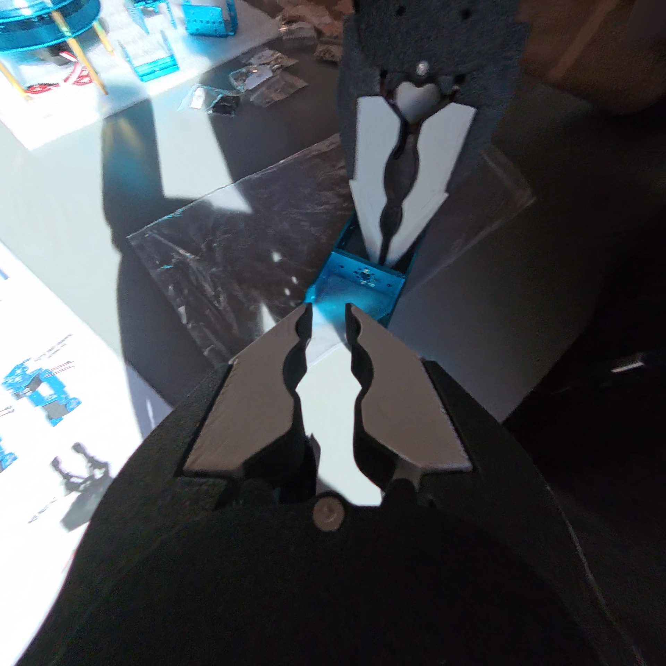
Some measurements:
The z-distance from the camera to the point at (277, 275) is 21 centimeters.
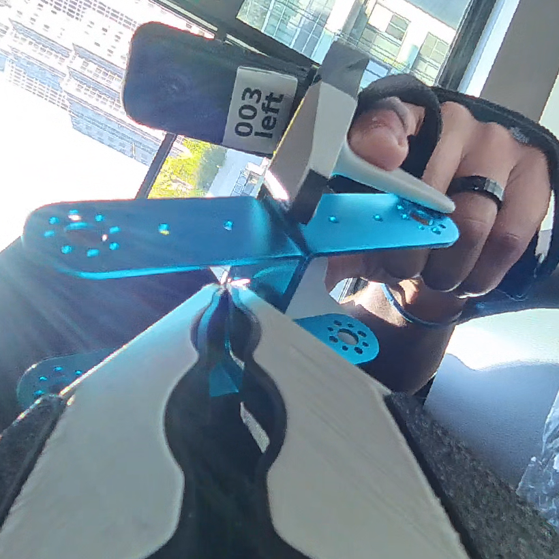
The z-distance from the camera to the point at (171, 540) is 7 centimeters.
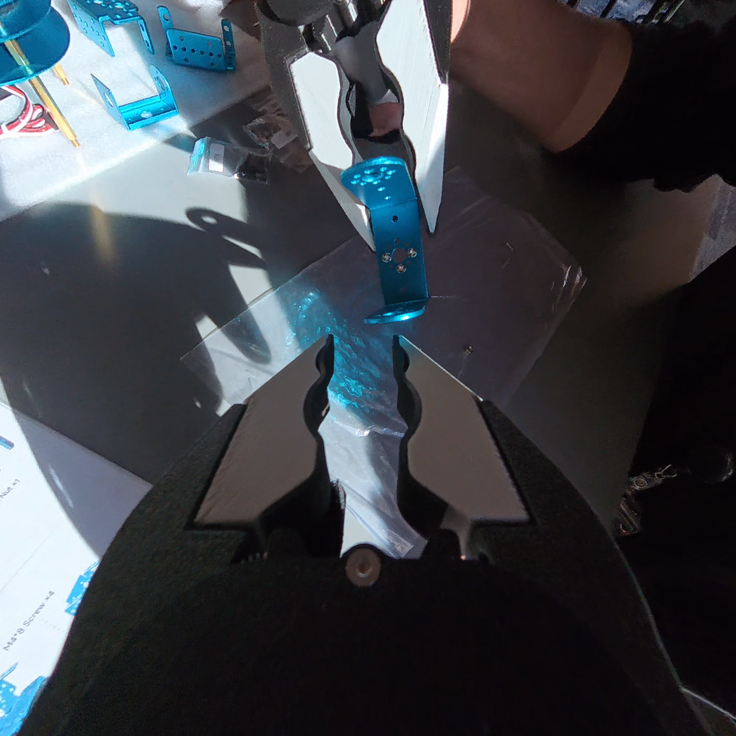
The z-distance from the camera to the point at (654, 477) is 22 centimeters.
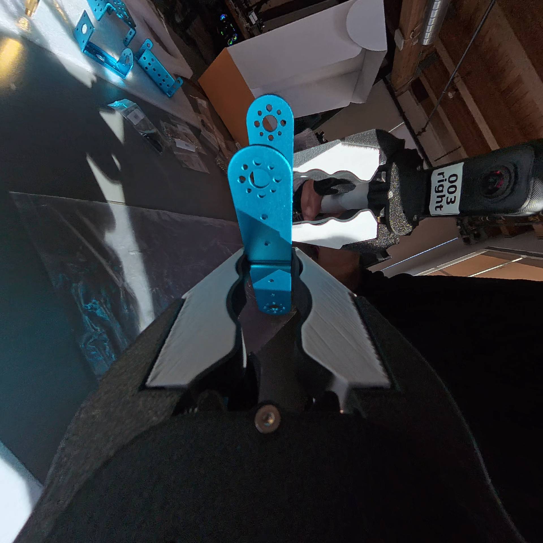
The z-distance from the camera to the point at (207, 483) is 4 centimeters.
